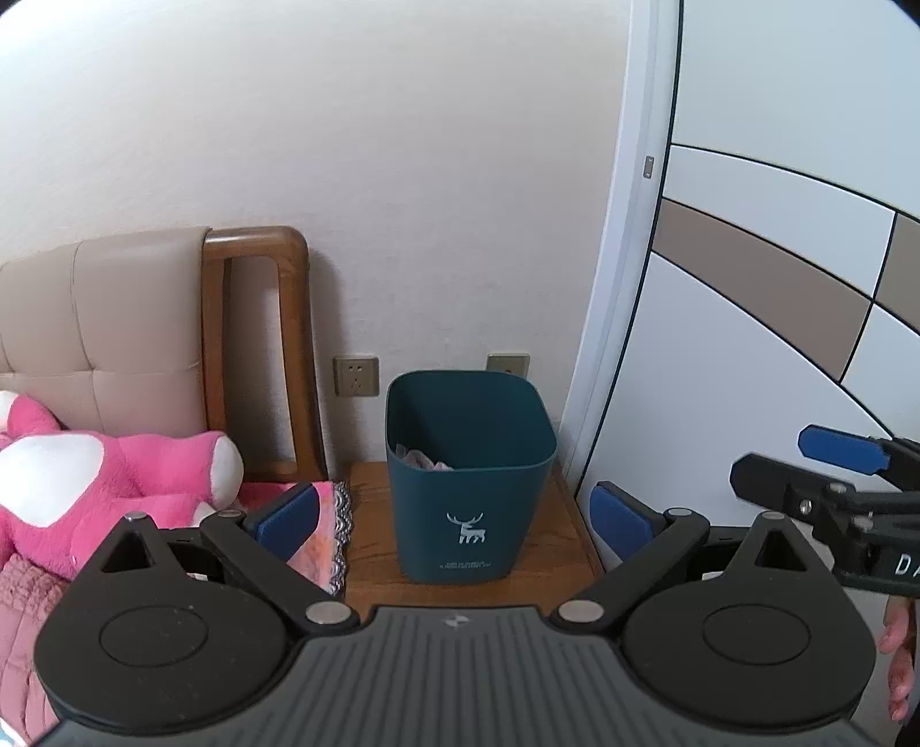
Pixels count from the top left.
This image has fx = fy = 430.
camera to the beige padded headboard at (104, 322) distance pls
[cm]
Seen from the camera, the beige padded headboard at (104, 322) lies at a depth of 49.0 cm.
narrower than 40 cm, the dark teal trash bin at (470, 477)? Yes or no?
yes
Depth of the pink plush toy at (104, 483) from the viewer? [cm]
From where the picture was taken, the pink plush toy at (104, 483) is about 44.4 cm away.
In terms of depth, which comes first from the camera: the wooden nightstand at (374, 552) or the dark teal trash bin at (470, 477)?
Between the wooden nightstand at (374, 552) and the dark teal trash bin at (470, 477), the one closer to the camera is the dark teal trash bin.
